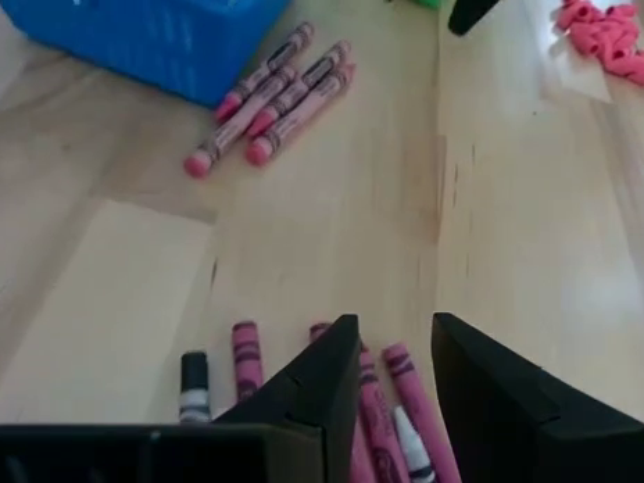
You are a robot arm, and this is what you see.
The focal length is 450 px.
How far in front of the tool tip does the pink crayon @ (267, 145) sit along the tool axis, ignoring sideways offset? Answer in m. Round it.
I'd say 0.10 m.
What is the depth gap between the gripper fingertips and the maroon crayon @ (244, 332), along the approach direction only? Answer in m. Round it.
0.03 m along the approach axis.
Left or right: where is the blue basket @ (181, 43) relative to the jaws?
My answer: left.
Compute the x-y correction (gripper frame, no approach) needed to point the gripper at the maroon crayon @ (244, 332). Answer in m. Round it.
Go 0.05 m to the left and 0.02 m down.
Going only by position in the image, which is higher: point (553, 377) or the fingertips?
In the image, the fingertips appear higher than point (553, 377).
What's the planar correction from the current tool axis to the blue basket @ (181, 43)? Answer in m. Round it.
The sideways and vertical offset from the gripper's axis to the blue basket @ (181, 43) is 0.08 m to the left and 0.07 m up.
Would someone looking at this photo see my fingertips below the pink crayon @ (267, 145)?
Yes.
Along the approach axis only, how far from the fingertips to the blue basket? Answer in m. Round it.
0.09 m from the fingertips.
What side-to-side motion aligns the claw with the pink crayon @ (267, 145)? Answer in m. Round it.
It comes to 0.05 m to the left.
